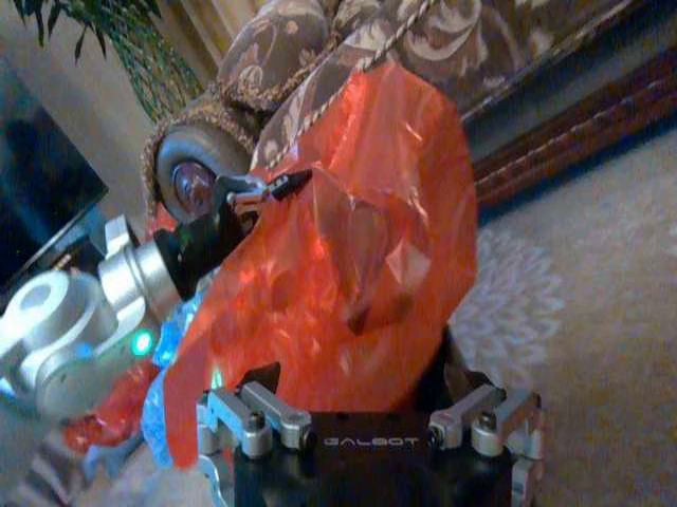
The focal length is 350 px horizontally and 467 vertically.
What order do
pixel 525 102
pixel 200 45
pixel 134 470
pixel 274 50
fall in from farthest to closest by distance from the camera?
pixel 200 45 > pixel 134 470 > pixel 274 50 > pixel 525 102

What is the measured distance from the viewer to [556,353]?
1.886ft

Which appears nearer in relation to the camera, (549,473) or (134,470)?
(549,473)

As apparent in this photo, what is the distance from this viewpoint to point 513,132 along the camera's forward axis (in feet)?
2.369

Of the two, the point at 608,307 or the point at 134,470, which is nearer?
the point at 608,307

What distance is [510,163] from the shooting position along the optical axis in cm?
74.0

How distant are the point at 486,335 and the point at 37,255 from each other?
2.273 meters

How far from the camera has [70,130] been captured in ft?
6.545

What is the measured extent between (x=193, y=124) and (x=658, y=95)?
100.6cm

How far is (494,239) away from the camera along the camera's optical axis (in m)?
0.844

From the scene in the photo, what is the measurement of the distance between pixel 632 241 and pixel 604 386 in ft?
0.777

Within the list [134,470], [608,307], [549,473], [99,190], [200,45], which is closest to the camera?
[549,473]

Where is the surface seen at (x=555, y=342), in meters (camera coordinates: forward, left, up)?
(0.587, -0.366, -0.106)

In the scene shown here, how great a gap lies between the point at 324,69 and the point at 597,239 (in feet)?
1.981

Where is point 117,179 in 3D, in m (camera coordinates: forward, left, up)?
(2.138, 1.407, 0.383)

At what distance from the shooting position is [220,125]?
909 millimetres

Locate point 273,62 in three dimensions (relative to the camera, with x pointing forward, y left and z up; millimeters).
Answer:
(857, 173, 371)

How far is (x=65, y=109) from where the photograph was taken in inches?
78.11

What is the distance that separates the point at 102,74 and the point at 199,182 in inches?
67.61

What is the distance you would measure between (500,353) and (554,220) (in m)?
0.283

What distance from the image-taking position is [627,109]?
0.640 m

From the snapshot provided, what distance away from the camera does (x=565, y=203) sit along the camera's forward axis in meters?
0.766

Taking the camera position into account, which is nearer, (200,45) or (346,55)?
(346,55)
